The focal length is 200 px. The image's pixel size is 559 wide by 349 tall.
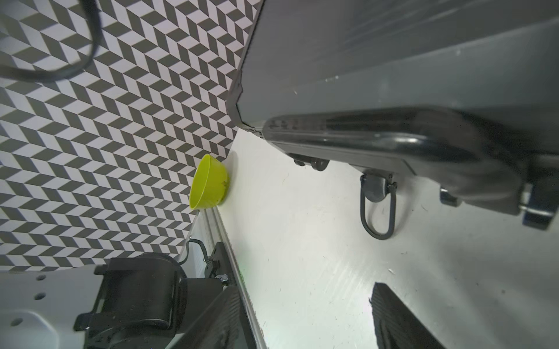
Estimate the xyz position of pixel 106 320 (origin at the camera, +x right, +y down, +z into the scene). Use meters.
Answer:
(-0.160, 0.118, 0.175)

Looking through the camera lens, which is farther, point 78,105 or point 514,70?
point 78,105

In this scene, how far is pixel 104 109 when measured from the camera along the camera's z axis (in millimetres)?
390

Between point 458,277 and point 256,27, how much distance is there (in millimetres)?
258

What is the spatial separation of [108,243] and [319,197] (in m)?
0.576

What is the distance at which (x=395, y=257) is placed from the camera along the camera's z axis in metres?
0.142

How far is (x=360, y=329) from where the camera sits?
14.7cm

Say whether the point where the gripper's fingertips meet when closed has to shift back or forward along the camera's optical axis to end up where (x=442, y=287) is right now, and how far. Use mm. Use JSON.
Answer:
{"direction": "forward", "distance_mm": 24}

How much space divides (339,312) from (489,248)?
111 millimetres

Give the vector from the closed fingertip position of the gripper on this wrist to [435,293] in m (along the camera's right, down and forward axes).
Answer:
(0.087, 0.015, 0.026)

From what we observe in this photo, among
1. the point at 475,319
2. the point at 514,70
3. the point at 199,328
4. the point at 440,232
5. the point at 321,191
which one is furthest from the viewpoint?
the point at 321,191

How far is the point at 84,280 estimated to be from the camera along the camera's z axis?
196 mm

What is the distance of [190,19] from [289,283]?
0.498 metres

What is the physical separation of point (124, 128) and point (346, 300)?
508 millimetres

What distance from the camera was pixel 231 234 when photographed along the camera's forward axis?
13.75 inches

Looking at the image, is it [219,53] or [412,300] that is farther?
[219,53]

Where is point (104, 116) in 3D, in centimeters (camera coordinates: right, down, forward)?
(-36.4, -11.9, 39.3)

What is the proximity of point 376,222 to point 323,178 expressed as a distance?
76mm

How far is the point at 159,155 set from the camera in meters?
0.469

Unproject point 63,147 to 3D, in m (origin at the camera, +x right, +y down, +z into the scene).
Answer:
(-0.437, -0.060, 0.385)

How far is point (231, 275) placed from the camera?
0.974 ft

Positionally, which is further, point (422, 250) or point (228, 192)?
point (228, 192)

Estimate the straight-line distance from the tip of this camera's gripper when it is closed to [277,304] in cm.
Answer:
15.1

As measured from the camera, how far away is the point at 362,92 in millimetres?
75

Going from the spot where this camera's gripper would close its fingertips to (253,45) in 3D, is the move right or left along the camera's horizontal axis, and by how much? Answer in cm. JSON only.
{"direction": "left", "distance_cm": 3.6}

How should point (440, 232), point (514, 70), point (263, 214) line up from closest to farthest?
point (514, 70) < point (440, 232) < point (263, 214)

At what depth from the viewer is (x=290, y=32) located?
13.4cm
